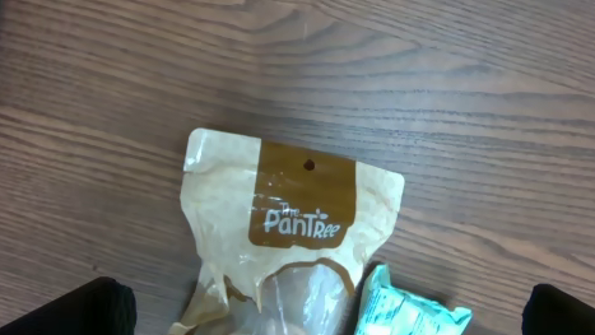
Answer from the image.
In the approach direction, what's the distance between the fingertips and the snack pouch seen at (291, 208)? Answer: The snack pouch seen at (291, 208): 14.2 cm.
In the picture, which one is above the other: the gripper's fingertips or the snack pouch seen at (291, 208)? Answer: In the picture, the snack pouch seen at (291, 208) is above the gripper's fingertips.
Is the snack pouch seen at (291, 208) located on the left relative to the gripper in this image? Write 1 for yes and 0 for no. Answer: 1
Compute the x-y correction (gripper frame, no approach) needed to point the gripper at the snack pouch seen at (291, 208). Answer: Move the gripper 2.0 cm to the left and 6.7 cm down.
